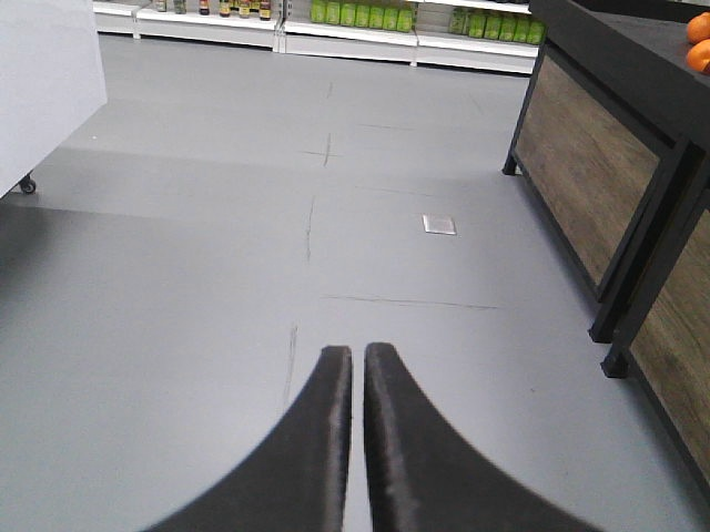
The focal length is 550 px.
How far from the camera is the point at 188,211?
6.356 feet

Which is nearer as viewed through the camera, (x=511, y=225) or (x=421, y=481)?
(x=421, y=481)

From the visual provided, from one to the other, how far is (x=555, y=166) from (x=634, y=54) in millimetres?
646

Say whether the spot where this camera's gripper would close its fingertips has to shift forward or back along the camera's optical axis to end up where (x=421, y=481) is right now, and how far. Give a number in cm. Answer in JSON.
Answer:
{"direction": "back", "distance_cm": 5.1}

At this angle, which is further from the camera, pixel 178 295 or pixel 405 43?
pixel 405 43

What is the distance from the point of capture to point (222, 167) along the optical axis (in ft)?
7.344

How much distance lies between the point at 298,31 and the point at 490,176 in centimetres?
194.1

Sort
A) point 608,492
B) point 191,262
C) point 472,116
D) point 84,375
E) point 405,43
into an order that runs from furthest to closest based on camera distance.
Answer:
point 405,43, point 472,116, point 191,262, point 84,375, point 608,492

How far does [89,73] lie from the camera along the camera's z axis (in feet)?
5.485

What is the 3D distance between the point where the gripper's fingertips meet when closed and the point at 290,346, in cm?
138.9

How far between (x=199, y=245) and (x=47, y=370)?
603mm

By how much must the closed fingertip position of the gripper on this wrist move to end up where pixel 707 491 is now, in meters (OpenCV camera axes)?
(0.672, 0.433, 0.930)

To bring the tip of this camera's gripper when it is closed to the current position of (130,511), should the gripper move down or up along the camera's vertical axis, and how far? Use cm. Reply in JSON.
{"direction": "down", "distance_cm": 46.6}

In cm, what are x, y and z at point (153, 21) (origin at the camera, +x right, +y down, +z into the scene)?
(-130.6, -148.9, 363.6)

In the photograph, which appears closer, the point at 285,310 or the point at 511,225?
the point at 285,310

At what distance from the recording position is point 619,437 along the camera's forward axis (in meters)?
1.323

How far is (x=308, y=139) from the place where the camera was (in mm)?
2573

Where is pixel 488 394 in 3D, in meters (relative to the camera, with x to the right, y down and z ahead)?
(0.344, 0.371, 1.403)

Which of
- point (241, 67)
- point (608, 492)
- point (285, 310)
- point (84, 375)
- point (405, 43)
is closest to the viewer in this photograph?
point (608, 492)

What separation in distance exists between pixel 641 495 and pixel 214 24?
3520 mm

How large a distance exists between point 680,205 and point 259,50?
10.265 feet

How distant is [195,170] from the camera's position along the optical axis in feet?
7.239

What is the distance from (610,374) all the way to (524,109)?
4.147ft

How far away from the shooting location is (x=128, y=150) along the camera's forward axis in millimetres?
2291

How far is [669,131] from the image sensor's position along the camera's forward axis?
1279 millimetres

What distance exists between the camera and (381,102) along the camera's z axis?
10.179 ft

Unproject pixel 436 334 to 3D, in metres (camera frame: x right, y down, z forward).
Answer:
(0.230, 0.238, 1.520)
